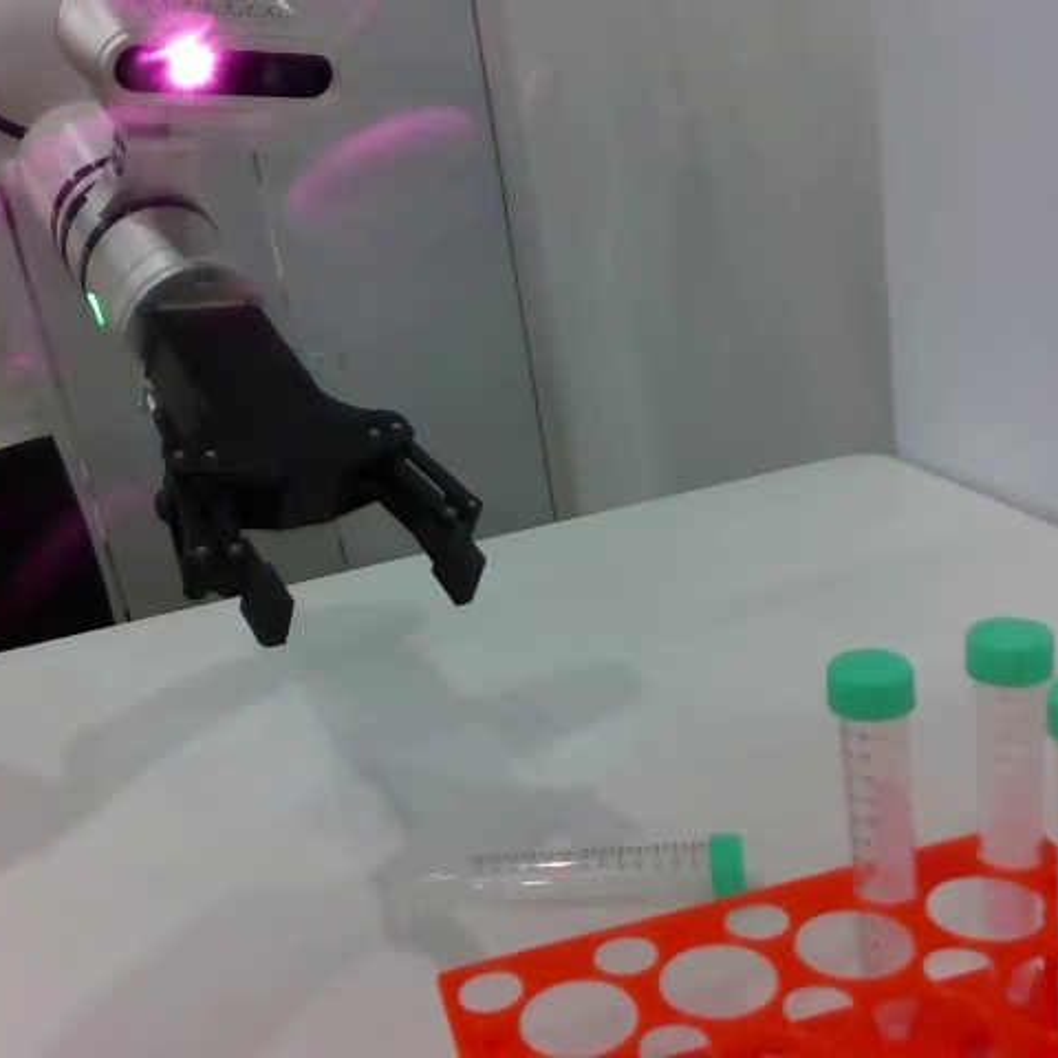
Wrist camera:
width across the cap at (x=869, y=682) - 20 millimetres
